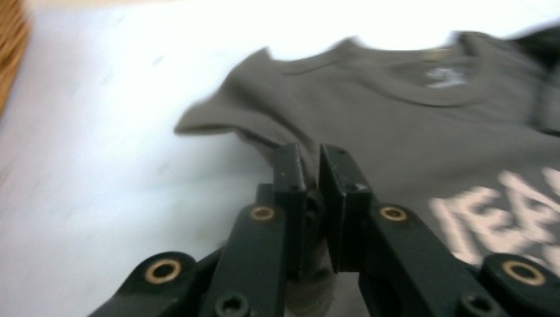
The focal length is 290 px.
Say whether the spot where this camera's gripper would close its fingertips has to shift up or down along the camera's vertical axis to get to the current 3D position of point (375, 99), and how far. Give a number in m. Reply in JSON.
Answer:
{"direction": "up", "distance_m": 0.050}

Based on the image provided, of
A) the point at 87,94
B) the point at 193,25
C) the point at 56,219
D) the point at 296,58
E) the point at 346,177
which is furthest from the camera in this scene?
the point at 193,25

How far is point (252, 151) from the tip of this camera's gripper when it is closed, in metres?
0.064

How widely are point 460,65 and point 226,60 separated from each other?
0.193 metres

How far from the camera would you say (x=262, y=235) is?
2.57 inches

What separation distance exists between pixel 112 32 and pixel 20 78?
7.5cm

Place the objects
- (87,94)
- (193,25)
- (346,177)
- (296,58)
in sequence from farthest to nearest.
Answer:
(193,25) > (296,58) > (87,94) > (346,177)

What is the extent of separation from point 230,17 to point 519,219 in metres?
0.261

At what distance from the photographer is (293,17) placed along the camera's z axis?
0.267m

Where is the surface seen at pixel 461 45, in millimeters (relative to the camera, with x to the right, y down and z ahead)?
(163, -102, 256)

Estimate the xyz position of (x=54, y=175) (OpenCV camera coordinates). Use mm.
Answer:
(-121, 9, 153)

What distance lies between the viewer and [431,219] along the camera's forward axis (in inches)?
5.95

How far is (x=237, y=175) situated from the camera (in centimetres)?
16.0

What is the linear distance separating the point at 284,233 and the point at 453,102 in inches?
7.78

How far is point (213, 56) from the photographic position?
0.224 metres

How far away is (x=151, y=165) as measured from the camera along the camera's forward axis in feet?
0.525

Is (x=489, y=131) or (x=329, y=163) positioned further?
(x=489, y=131)

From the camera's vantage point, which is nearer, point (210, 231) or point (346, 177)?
point (346, 177)

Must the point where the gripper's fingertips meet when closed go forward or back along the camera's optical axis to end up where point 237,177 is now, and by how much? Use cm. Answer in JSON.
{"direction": "forward", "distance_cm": 4.5}

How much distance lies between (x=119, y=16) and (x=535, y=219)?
336 mm

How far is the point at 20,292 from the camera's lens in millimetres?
119

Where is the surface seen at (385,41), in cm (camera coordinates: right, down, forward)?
(9.2, -10.4, 25.2)

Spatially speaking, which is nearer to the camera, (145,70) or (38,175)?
(38,175)

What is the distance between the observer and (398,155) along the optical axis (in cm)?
17.6

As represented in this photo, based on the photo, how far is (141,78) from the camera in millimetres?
203

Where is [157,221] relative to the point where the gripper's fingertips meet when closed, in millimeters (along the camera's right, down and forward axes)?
(-70, 23, 27)

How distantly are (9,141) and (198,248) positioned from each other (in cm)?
13.2
